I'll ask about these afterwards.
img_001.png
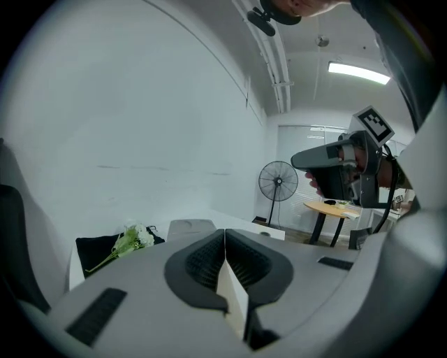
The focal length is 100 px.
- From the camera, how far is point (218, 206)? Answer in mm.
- 999 mm.
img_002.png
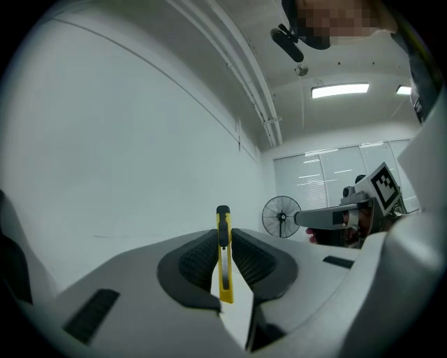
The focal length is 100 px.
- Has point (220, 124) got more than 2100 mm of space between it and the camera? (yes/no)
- No.
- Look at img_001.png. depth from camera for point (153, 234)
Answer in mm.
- 370 mm.
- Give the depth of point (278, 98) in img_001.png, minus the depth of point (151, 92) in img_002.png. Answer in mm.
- 1175 mm.
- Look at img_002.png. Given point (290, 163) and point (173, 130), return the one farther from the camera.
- Point (290, 163).
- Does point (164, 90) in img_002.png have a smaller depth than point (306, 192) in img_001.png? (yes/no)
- Yes.
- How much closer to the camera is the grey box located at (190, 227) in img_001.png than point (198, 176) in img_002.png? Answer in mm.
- 357 mm.
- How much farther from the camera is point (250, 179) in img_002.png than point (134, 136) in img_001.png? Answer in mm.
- 1288 mm.
